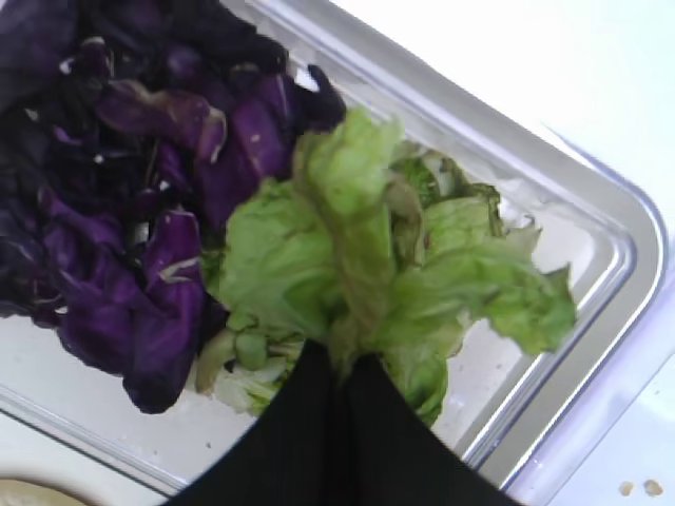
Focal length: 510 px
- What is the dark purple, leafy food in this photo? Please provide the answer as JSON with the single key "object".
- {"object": "purple cabbage"}
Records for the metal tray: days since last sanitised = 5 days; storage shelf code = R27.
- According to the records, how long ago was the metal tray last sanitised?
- 5 days ago
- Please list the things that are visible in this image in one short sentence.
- The image shows purple cabbage, green lettuce leaves, a metal tray, a dark gripper, and part of a round beige object.
- Depth check: is the cabbage located at column 116, row 189 in front of the spot at column 361, row 356 from the camera's point of view?
- Nope.
- How far away does the spot at column 460, row 242 sit from the point where this was shot?
- ~167 millimeters.
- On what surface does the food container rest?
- A white surface
- How much distance separates the camera from the spot at column 518, row 227?
- ~177 millimeters.
